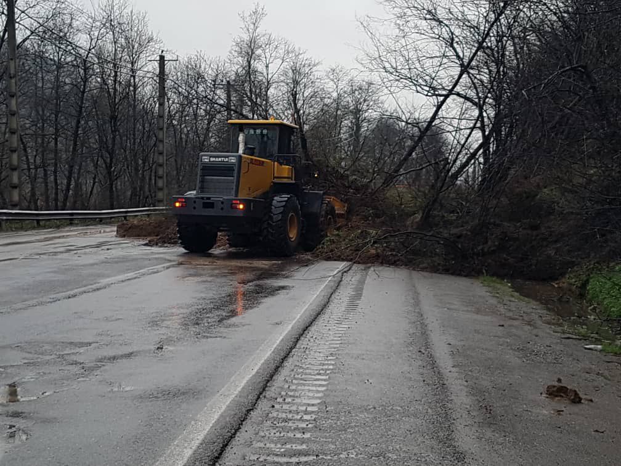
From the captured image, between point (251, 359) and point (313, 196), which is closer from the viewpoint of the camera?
point (251, 359)

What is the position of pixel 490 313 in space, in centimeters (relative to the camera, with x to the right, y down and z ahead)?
(265, 118, 986)

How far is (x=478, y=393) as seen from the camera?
5574mm

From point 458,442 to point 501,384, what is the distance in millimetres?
1670

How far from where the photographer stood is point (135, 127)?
47281 mm

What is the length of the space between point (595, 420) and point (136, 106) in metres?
45.2

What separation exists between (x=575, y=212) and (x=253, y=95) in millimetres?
32142

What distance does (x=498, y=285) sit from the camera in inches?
525

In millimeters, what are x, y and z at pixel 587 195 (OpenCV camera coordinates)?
(4341, -584, 10523)

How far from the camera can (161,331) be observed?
7.48 meters

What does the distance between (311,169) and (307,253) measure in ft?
9.99

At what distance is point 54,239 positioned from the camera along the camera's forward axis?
20.5 meters

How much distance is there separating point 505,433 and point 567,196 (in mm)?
8059

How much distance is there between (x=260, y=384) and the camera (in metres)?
5.50

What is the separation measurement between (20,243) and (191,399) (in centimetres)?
1581

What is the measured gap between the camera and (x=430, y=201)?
16562mm

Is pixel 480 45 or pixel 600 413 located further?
pixel 480 45

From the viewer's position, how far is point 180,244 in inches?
701

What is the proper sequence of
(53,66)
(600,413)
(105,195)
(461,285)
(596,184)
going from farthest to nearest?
(105,195) > (53,66) > (461,285) > (596,184) > (600,413)

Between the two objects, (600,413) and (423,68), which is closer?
(600,413)

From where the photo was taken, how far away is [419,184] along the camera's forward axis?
17.8m

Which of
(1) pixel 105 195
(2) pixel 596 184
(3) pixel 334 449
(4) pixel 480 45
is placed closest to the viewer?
(3) pixel 334 449

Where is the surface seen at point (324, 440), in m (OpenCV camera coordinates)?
(0.09, 1.35, 4.38)
